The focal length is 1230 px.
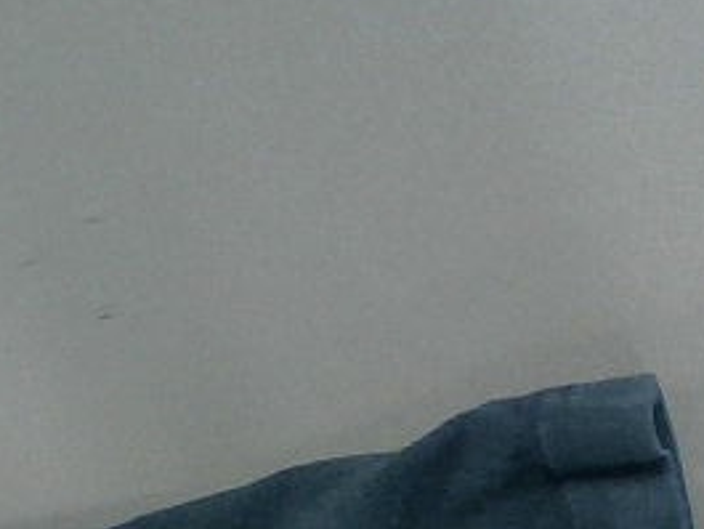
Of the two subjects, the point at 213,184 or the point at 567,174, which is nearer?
the point at 567,174

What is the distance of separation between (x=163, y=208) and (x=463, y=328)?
0.071 metres

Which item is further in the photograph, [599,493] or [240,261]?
[240,261]

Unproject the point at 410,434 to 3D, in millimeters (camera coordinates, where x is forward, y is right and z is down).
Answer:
(261, 12, 36)

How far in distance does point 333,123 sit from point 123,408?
0.079m

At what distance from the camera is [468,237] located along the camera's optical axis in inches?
10.13

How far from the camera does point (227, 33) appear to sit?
0.271 m

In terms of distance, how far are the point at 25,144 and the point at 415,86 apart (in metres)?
0.089

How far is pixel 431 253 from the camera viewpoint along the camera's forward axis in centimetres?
26.0

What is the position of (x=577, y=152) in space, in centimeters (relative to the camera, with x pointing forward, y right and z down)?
(25.1, 4.6, -2.3)

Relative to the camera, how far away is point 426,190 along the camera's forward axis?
0.853 feet

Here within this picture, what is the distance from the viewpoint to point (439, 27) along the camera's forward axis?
25.9 centimetres

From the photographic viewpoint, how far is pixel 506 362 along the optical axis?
0.255m

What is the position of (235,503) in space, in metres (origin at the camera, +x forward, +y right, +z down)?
(0.266, -0.025, 0.052)

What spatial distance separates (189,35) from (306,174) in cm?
3.9

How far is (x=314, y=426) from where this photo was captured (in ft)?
0.876

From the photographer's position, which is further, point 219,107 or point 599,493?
point 219,107

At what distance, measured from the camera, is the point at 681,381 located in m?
0.245

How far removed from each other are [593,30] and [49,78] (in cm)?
11.9

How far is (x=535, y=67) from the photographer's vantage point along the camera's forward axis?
0.254 meters
